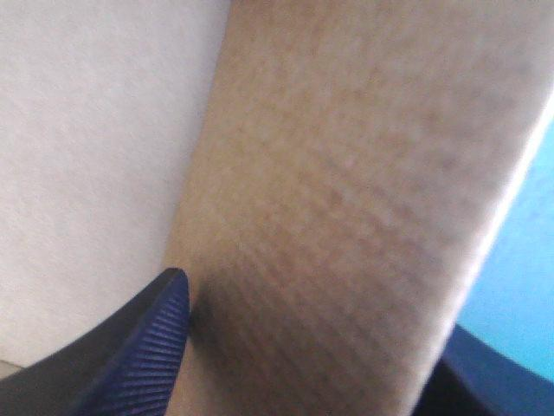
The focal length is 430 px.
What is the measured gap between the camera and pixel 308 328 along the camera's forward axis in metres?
0.081

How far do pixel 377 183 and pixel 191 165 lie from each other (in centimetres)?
10.3

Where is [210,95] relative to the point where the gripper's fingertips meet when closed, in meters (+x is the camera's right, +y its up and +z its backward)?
(-0.025, 0.065, -0.032)

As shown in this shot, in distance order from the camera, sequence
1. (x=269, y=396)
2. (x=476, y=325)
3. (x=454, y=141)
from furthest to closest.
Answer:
(x=476, y=325) > (x=269, y=396) > (x=454, y=141)

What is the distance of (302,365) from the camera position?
0.082m

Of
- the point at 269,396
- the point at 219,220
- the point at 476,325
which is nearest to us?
the point at 269,396

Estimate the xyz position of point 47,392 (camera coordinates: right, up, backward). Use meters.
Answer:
(-0.033, -0.030, -0.063)

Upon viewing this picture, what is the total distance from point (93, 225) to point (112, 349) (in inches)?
4.17

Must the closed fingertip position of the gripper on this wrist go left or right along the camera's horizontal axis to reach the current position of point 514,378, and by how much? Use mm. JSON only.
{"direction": "right", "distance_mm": 38}

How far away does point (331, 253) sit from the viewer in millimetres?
79

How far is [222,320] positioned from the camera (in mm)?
113

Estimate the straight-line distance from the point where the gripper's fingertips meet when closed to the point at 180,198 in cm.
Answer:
6.7

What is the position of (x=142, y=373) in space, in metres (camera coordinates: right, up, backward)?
(-0.026, -0.036, -0.084)

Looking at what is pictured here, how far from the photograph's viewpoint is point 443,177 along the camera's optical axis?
61mm

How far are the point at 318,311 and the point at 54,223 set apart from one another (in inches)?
5.27

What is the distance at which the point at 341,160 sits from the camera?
7.9 centimetres

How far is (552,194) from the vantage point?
0.159m

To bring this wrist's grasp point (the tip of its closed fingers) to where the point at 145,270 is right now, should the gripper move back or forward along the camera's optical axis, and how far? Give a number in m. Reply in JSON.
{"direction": "forward", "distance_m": 0.056}

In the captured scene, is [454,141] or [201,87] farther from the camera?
[201,87]

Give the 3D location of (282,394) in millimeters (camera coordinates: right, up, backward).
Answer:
(1, -41, -86)

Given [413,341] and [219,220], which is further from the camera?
[219,220]

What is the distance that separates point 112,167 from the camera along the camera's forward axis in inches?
6.56

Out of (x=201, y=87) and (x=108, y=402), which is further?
(x=201, y=87)

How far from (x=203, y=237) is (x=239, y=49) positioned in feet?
0.197

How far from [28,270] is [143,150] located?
71 millimetres

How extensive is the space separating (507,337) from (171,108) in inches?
6.41

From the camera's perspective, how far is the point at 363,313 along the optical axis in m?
0.070
